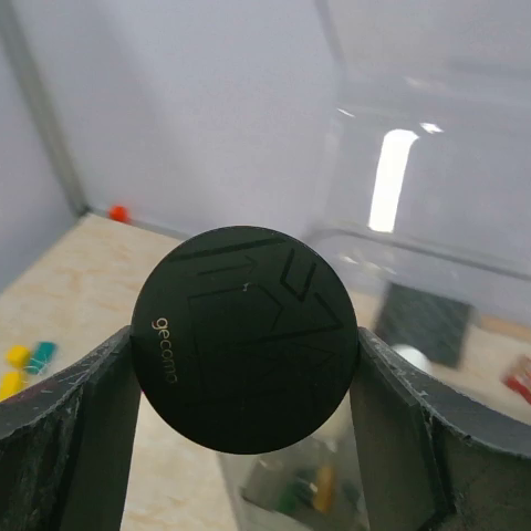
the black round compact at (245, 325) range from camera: 0.13 m.
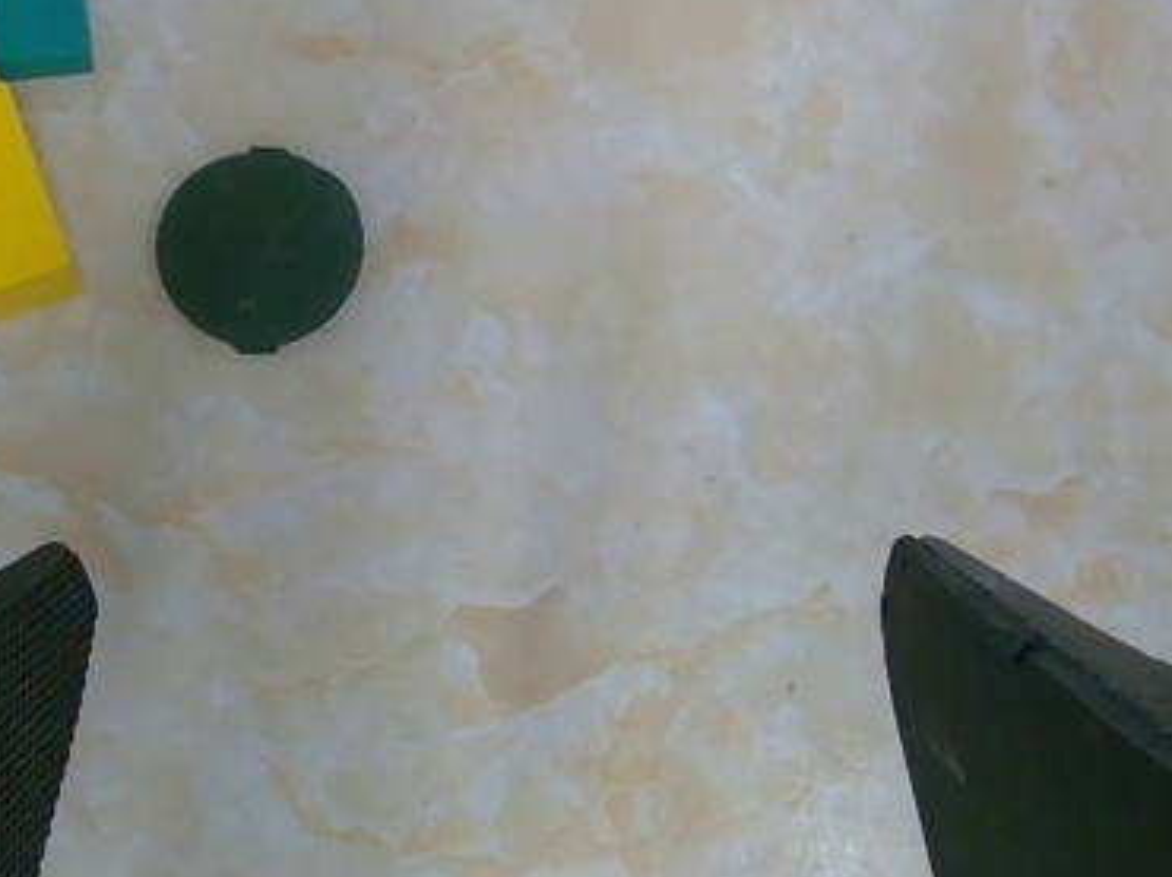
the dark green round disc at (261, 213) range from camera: 0.35 m.
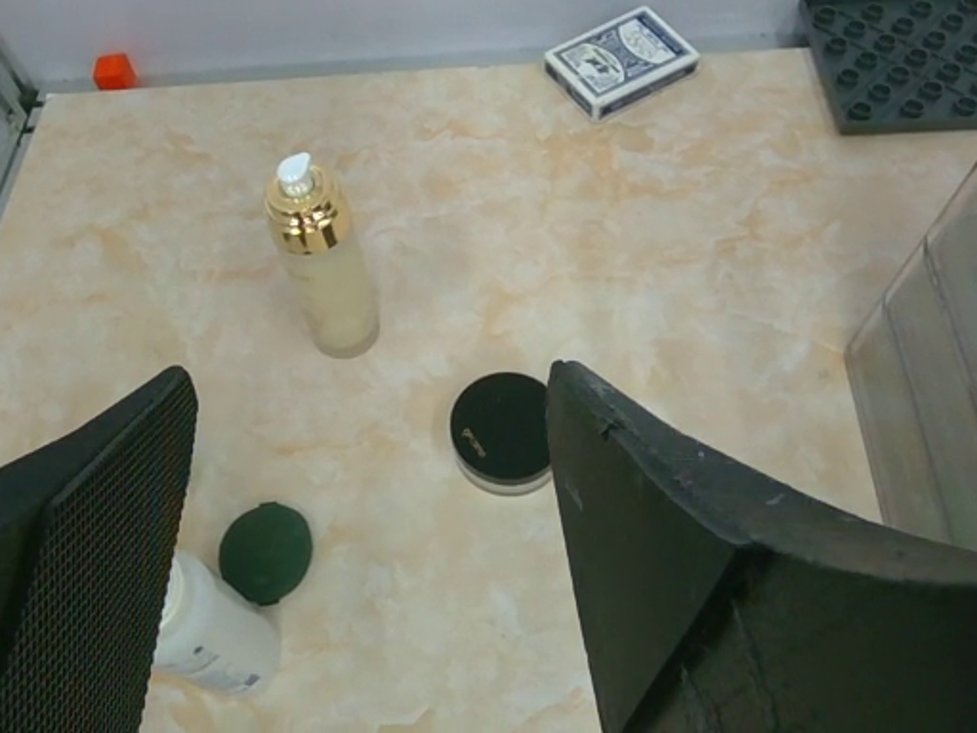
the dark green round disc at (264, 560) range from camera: 0.44 m.
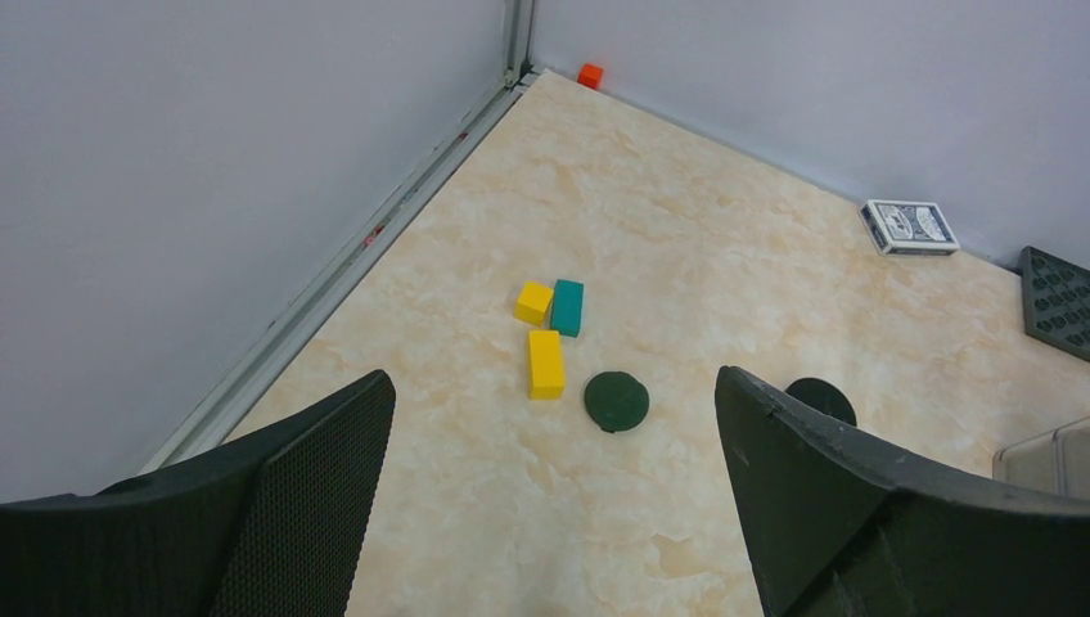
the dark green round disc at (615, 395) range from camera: 0.45 m.
